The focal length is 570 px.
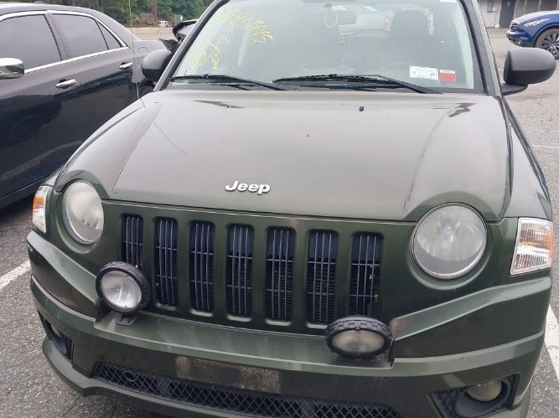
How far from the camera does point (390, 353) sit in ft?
6.01

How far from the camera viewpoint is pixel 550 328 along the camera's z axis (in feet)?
10.6

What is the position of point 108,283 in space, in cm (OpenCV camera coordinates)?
(-61, 27, 200)

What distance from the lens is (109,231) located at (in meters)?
2.06

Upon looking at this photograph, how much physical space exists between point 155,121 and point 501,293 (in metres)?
1.60

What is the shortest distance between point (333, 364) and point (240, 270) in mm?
438

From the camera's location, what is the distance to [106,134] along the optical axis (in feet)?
8.24

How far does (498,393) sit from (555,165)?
515 centimetres

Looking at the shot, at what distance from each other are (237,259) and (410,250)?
58cm

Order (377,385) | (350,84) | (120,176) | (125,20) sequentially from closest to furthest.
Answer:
(377,385) < (120,176) < (350,84) < (125,20)

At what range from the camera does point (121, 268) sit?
6.49ft

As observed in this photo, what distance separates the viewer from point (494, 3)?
53679 millimetres

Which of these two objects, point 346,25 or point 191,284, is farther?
point 346,25

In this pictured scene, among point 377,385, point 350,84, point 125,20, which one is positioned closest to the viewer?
point 377,385

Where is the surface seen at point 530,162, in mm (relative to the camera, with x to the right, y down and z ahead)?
(1008, -185, 2312)

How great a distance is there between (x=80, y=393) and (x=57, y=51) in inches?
153

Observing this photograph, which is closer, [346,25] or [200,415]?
[200,415]

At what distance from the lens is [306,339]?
1.92 m

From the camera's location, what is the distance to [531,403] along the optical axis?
2.60 metres

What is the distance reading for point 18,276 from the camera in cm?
379

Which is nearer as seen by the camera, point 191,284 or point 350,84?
point 191,284

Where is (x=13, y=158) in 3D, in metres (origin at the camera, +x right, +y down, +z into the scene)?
(-2.06, -0.39, 4.32)

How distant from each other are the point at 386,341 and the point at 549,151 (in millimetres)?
6111
